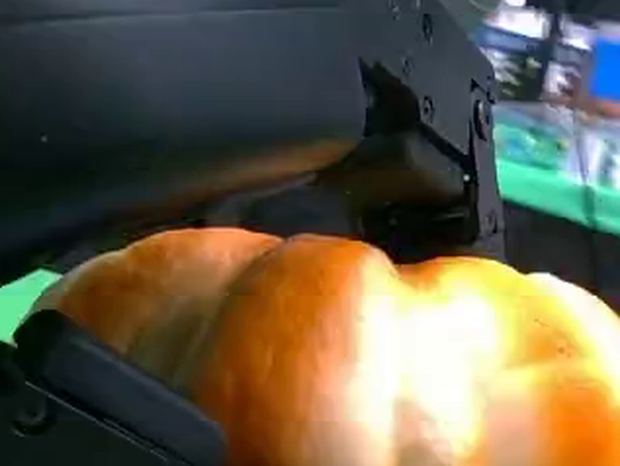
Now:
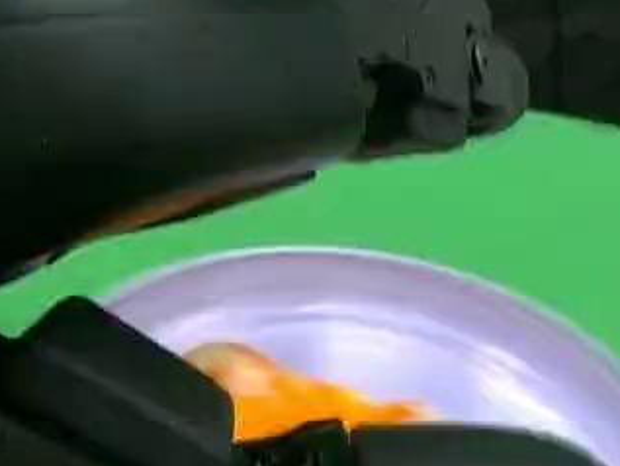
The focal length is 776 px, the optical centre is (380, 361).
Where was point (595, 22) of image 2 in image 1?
out of view
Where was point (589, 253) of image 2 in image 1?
out of view
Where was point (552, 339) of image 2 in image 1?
out of view
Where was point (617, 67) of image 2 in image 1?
out of view
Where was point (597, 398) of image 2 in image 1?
out of view
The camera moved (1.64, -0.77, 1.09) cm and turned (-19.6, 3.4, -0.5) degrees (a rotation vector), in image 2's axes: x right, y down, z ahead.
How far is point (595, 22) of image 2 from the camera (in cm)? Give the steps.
In image 1: out of view, so can't triangulate
Depth ~ 88.8 cm
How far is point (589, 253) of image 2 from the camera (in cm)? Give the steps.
In image 1: out of view, so can't triangulate
Depth ~ 36.8 cm
